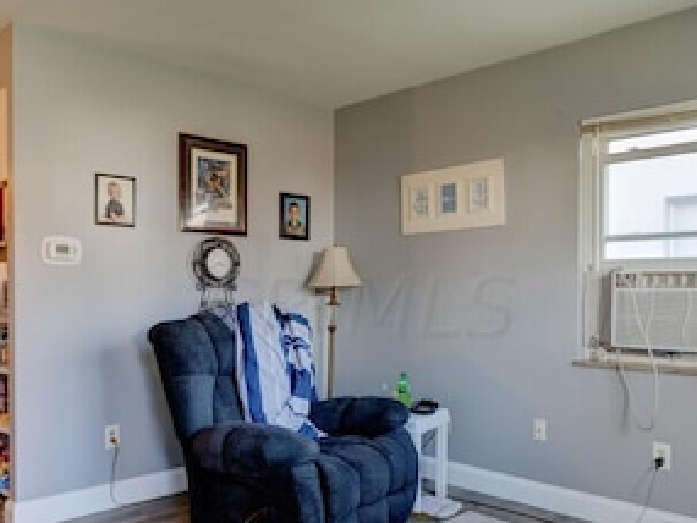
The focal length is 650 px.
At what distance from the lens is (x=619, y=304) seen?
10.2ft

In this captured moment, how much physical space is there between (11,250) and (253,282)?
139 cm

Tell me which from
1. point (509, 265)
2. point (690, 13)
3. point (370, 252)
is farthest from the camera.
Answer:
point (370, 252)

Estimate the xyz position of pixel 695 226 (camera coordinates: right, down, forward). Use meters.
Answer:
(1.59, -0.15, 2.97)

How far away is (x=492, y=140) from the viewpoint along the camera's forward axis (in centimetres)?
366

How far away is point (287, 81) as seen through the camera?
4.00 meters

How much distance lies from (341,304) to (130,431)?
1612mm

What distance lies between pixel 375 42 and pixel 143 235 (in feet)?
5.24

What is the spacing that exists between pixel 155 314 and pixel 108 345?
311 mm

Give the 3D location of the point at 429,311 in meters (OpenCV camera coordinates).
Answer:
(0.49, 0.31, 3.91)

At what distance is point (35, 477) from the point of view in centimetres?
309

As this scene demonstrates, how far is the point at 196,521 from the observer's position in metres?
2.85

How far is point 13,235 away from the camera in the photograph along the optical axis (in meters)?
3.09

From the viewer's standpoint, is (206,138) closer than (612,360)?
No

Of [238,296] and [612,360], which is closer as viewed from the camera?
[612,360]

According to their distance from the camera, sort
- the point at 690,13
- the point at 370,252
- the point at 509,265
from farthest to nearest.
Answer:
the point at 370,252, the point at 509,265, the point at 690,13

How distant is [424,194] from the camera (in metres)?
3.98

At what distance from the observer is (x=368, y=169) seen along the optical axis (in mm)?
4346

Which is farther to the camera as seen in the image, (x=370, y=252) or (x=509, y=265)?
(x=370, y=252)

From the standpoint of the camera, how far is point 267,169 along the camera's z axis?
4161 mm

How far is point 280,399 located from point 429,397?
1.06 meters

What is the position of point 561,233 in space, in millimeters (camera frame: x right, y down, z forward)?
(1089, -134, 3333)

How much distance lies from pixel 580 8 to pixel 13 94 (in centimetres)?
263
